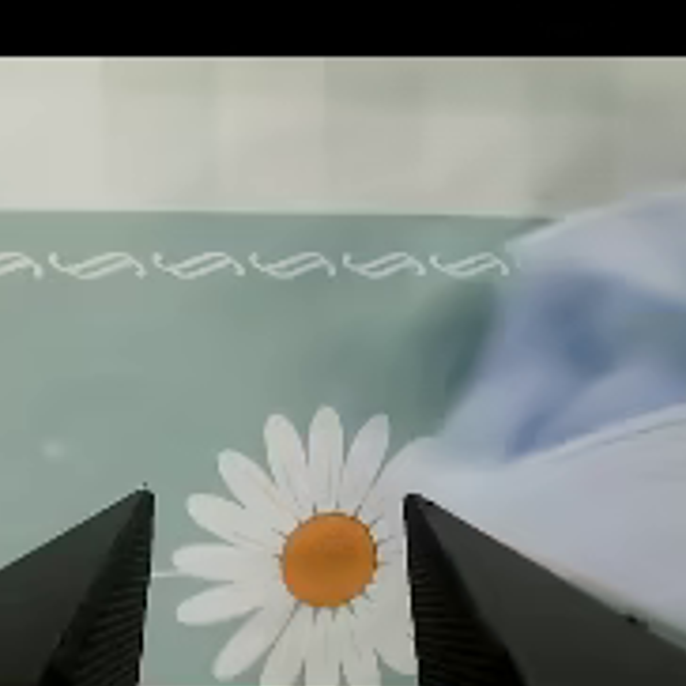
How far back from the lens is pixel (431,461)? (in millimetres) Return JSON.

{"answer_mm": 351}

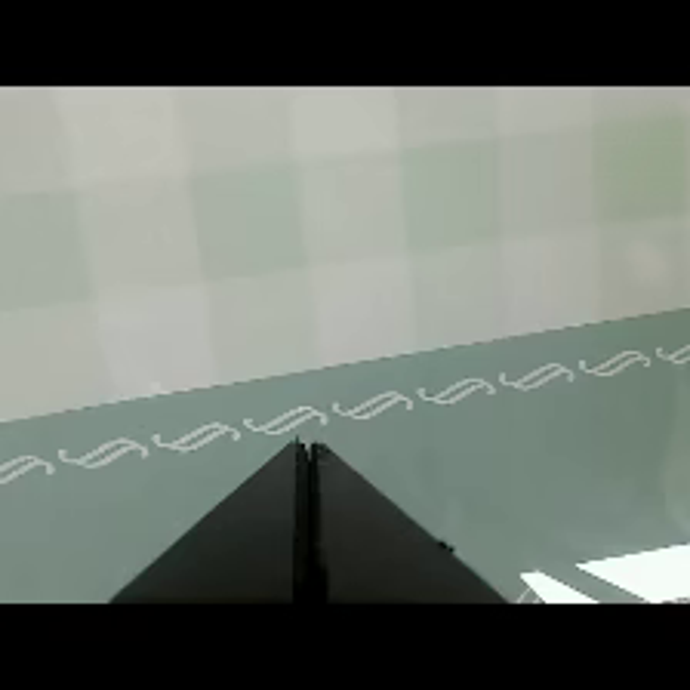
How far back from the lens is pixel (377,244)? (in millimetres) Return JSON.

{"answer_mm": 279}

